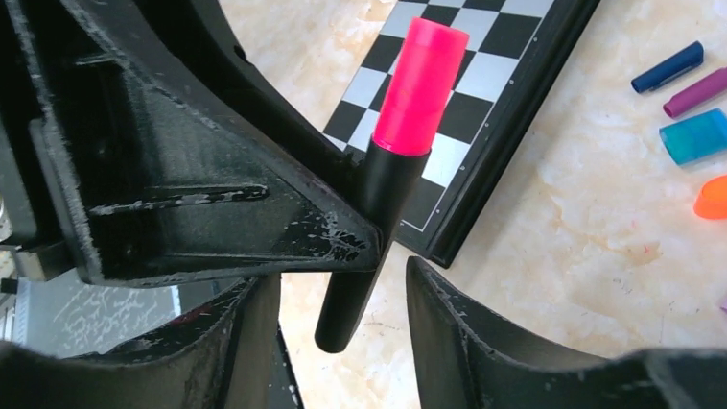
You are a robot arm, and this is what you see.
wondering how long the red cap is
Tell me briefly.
Best guess, 1.2in.
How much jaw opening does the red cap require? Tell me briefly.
0.6in
